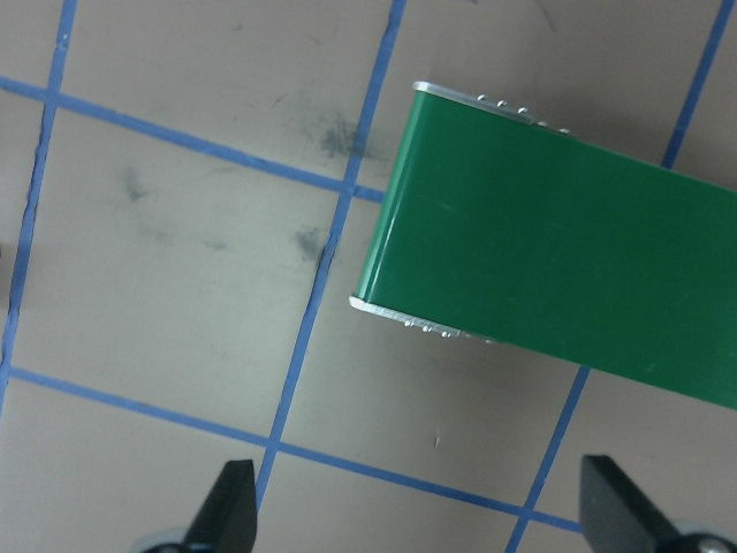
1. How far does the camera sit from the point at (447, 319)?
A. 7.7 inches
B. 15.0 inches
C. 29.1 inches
B
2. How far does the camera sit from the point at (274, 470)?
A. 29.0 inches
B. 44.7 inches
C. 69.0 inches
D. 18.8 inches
D
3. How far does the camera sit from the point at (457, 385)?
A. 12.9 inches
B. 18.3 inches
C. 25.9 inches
B
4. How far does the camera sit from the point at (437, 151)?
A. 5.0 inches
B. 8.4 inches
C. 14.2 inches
C
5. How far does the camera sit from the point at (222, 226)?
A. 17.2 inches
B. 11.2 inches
A
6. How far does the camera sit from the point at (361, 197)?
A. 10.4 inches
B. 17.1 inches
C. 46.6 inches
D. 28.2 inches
B
